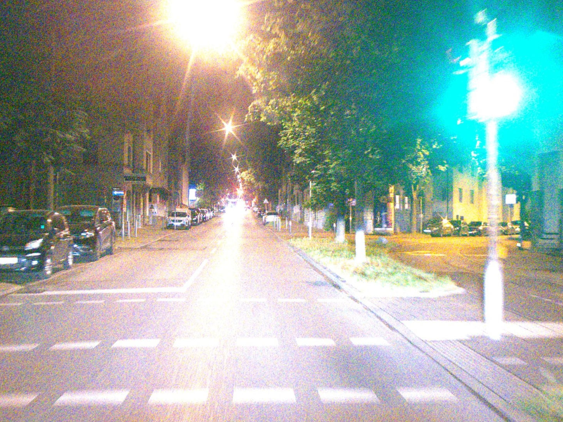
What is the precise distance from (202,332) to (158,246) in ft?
67.6

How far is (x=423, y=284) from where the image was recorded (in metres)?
11.6

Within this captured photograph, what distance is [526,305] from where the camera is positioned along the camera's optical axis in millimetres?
10024

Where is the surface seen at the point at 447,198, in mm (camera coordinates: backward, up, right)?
(-67108, 1245, 17638)

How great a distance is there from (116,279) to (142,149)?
35.8m

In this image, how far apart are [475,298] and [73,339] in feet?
21.5

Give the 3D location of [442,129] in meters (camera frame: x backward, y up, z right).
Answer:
(-15.79, 1.95, 4.05)

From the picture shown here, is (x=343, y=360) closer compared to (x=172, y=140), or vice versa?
(x=343, y=360)

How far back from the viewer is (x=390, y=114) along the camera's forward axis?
13.8 meters

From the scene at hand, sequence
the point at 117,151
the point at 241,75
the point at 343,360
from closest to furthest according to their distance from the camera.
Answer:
the point at 343,360 < the point at 241,75 < the point at 117,151

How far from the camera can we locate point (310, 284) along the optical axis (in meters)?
13.1

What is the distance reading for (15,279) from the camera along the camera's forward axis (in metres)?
14.5

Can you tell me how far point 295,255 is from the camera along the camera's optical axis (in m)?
22.1

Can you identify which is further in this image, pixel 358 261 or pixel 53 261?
pixel 358 261

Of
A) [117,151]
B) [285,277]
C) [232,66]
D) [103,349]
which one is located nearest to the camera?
[103,349]

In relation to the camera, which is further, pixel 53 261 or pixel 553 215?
pixel 553 215

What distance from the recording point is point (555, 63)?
24135 millimetres

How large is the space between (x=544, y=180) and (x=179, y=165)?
57640 millimetres

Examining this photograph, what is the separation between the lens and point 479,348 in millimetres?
6983

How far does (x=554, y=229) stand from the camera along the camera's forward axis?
80.3 feet

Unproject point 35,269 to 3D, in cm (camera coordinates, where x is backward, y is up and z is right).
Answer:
(-1409, -126, -559)

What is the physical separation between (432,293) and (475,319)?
238cm

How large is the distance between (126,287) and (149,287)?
54 cm
